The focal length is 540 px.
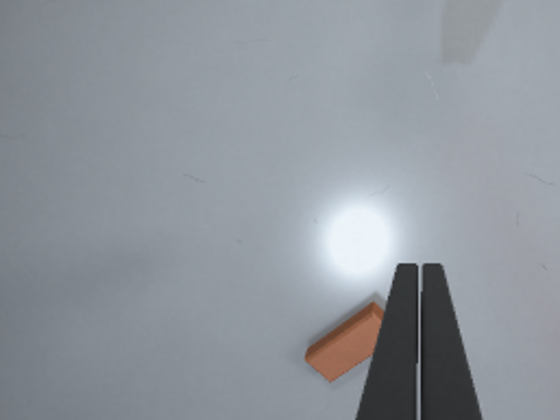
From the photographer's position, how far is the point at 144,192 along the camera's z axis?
0.823ft

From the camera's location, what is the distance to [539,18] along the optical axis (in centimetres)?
18.3

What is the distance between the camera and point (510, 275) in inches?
8.81

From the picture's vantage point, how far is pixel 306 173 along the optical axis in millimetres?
229

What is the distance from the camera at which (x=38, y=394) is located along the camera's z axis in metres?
0.33

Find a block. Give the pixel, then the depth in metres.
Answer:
(347, 344), 0.242 metres

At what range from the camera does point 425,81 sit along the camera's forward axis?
0.20 metres

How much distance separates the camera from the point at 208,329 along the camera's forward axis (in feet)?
0.89
